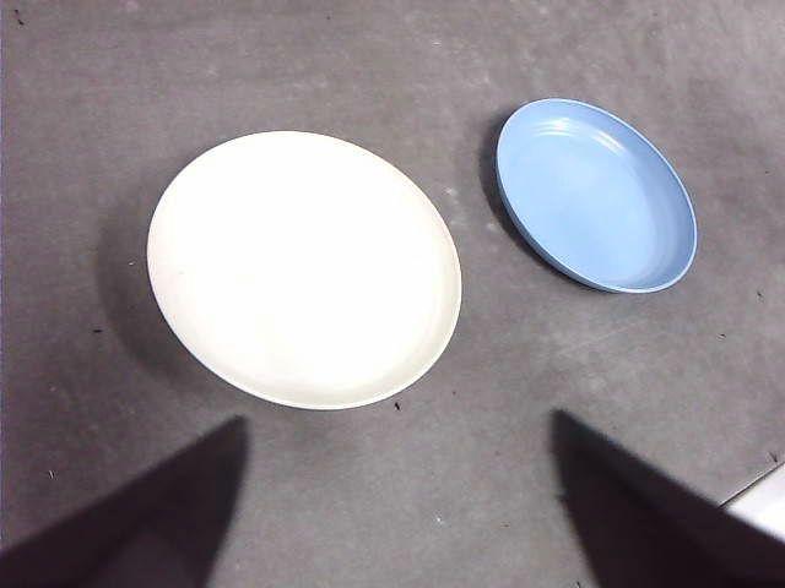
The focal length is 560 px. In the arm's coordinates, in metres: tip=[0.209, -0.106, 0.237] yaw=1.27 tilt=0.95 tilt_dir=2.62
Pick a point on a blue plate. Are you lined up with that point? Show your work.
Blue plate: at (595, 195)
Going straight down, the gripper lands at: (286, 555)
Error right in the picture ≈ 0.244 m
Error up in the picture ≈ 0.306 m
Picture right, in the arm's axes = (cos(yaw), sin(yaw)) = (cos(1.27), sin(1.27)) = (0.296, 0.955)
Picture up, in the arm's axes = (-sin(yaw), cos(yaw)) = (-0.955, 0.296)
Move = error right * picture right + error up * picture up = 0.244 * (0.296, 0.955) + 0.306 * (-0.955, 0.296) = (-0.220, 0.324) m
New position = tip + move = (0.209, -0.106) + (-0.220, 0.324) = (-0.011, 0.218) m
Distance to move = sqrt((-0.220)^2 + 0.324^2) = 0.392 m
Lined up (within 0.02 m)? 0.392 >= 0.02, so no
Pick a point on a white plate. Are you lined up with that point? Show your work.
White plate: at (306, 271)
Going straight down, the gripper lands at: (286, 555)
Error right in the picture ≈ -0.008 m, after correcting for the viewing angle (in raw pixels, the point is right of the landing spot)
Error up in the picture ≈ 0.174 m
Picture right, in the arm's axes = (cos(yaw), sin(yaw)) = (cos(1.27), sin(1.27)) = (0.296, 0.955)
Picture up, in the arm's axes = (-sin(yaw), cos(yaw)) = (-0.955, 0.296)
Move = error right * picture right + error up * picture up = -0.008 * (0.296, 0.955) + 0.174 * (-0.955, 0.296) = (-0.169, 0.044) m
New position = tip + move = (0.209, -0.106) + (-0.169, 0.044) = (0.040, -0.062) m
Distance to move = sqrt((-0.169)^2 + 0.044^2) = 0.175 m
Lined up (within 0.02 m)? 0.175 >= 0.02, so no
